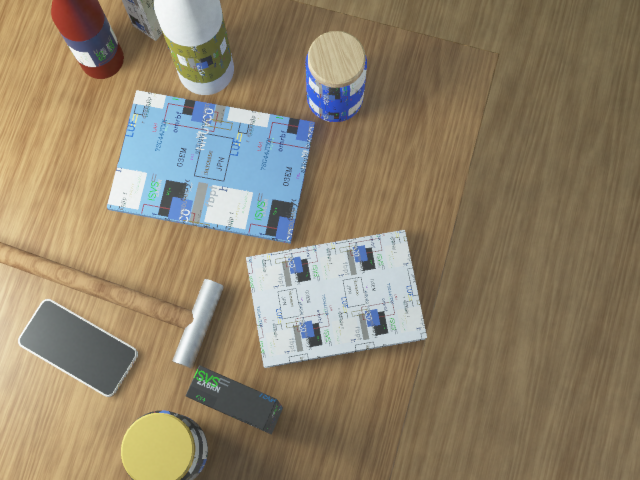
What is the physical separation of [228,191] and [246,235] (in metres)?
0.062

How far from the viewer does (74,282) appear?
1149mm

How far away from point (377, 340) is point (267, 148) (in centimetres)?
29.2

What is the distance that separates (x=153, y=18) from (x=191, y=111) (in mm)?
131

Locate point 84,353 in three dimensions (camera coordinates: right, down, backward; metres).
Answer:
(-0.296, 0.142, -1.144)

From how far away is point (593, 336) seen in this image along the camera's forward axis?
2.006 meters

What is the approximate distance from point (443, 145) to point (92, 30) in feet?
1.552

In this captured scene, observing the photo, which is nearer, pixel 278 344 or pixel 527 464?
pixel 278 344

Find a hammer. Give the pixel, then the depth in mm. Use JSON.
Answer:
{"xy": [127, 298], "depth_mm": 1143}

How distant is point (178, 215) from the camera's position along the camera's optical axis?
3.883 feet

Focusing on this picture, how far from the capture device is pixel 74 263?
1.180 m

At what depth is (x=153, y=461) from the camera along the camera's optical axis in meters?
1.016

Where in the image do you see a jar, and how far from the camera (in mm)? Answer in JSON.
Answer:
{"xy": [164, 447], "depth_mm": 1019}

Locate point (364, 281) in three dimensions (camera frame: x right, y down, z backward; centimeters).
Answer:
(5.6, 5.3, -115.7)

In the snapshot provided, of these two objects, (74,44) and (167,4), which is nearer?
(167,4)

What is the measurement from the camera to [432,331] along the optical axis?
200.9 cm

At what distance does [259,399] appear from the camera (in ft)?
3.178

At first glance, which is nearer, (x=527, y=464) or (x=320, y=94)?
(x=320, y=94)

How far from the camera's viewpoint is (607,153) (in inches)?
82.86
